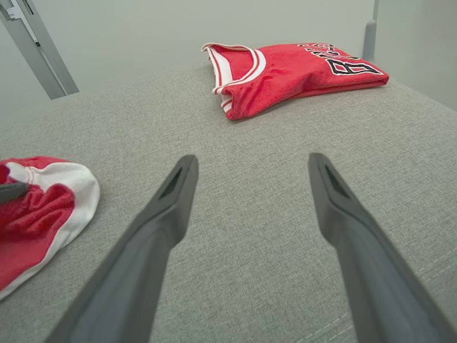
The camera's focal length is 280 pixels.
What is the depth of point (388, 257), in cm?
6.6
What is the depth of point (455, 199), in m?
0.221
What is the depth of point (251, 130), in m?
0.300
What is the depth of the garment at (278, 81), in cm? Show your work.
Real size: about 21.8 cm
Edges: (215, 81), (387, 81)
Size in pixels = 387 - 215 = 172 px
Depth = focal length * real size / size in pixels = 280 * 21.8 / 172 = 35.5 cm
